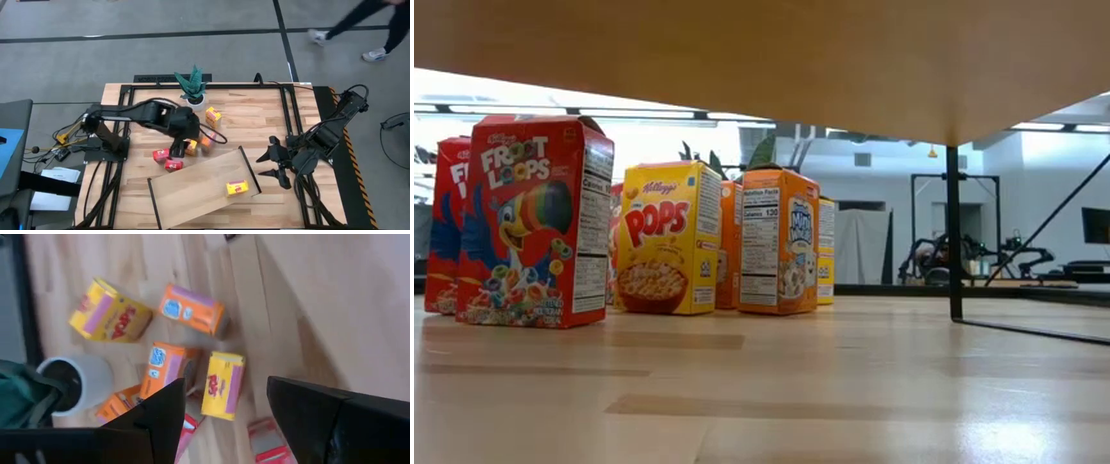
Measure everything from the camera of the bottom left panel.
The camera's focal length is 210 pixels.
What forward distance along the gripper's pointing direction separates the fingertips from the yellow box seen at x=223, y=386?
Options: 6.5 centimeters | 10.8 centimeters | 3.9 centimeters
10.8 centimeters

